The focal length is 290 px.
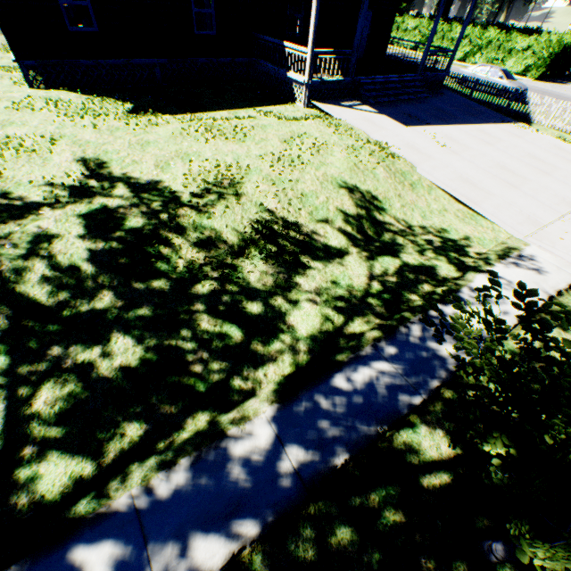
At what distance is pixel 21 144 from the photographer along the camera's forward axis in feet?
25.4

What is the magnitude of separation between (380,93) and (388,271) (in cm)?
1178

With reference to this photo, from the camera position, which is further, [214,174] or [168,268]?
[214,174]

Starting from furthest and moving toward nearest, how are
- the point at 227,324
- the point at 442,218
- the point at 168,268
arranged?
the point at 442,218, the point at 168,268, the point at 227,324

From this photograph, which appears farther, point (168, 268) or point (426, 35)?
point (426, 35)

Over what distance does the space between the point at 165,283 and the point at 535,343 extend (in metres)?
7.14

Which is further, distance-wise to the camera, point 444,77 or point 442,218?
point 444,77

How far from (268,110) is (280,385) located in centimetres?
1225

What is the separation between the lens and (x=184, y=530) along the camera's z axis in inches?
125

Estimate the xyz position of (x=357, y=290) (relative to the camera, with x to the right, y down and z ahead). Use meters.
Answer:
(1.53, 0.10, 6.10)

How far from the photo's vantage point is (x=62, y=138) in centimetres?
827

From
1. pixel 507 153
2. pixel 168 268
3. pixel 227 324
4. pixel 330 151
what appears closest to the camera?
pixel 227 324

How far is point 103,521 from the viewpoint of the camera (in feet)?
10.4

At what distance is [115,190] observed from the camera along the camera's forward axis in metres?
6.86

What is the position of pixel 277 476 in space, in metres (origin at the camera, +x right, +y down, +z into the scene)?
(-0.11, 2.41, 3.59)

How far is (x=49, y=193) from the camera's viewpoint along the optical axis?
21.5ft

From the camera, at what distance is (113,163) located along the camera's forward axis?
25.0 feet

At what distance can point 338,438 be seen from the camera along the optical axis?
3955 mm

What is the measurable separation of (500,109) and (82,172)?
22.5 m

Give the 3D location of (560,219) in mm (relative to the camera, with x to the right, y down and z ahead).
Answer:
(8594, -2047, 8914)

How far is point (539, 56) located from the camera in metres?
26.1

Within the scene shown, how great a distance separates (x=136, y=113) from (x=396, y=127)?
10.4 meters

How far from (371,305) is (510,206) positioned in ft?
22.7
